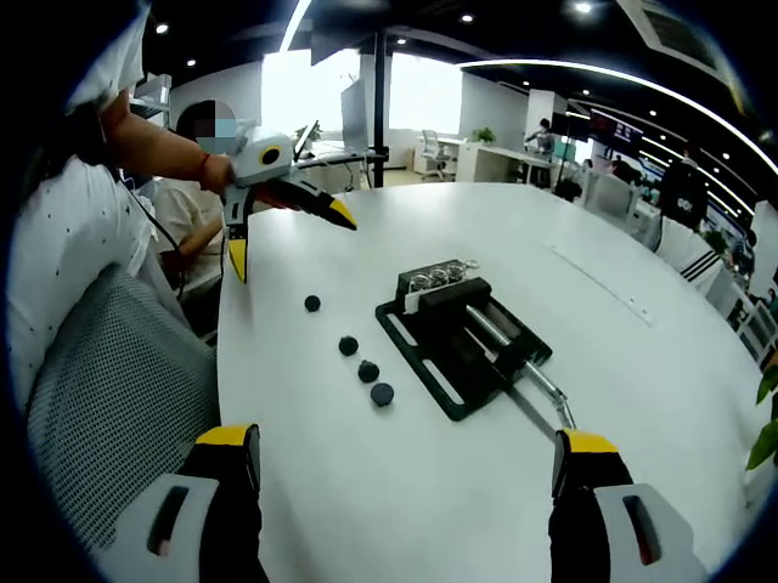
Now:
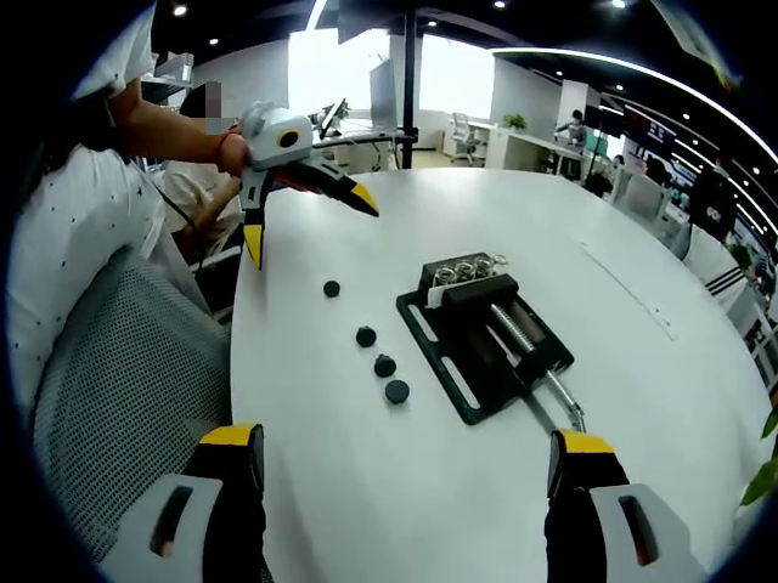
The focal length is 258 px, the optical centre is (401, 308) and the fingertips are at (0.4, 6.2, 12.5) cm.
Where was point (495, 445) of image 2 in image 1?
[482, 440]
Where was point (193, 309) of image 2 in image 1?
[179, 327]
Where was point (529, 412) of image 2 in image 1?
[513, 404]
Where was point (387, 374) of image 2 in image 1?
[371, 379]
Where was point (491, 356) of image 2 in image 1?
[470, 354]
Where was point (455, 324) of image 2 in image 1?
[433, 328]
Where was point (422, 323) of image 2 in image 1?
[401, 330]
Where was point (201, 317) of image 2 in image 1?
[186, 336]
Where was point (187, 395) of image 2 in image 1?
[176, 411]
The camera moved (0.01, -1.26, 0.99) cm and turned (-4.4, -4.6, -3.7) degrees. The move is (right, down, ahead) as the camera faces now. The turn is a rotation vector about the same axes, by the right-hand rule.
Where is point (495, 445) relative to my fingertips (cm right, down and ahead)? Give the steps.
Match in image 1: (482, 440)
Lens distortion: too large to triangulate
Depth ~ 17.1 cm
Right of the camera ~ 7.3 cm
Down from the camera ~ 10.6 cm
Offset = (right, down, depth) - fingertips = (7.3, 10.6, 17.1) - (0.4, 6.2, 12.5) = (6.9, 4.4, 4.6) cm
Between the fingers? no
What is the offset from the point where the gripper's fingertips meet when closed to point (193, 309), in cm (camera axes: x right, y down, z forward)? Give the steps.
Match in image 1: (179, 327)
Lens distortion: too large to triangulate
Depth ~ 20.5 cm
Right of the camera ~ -21.7 cm
Down from the camera ~ 0.0 cm
Offset = (right, down, depth) - fingertips = (-21.7, 0.0, 20.5) - (0.4, 6.2, 12.5) = (-22.1, -6.2, 8.0) cm
Between the fingers? no
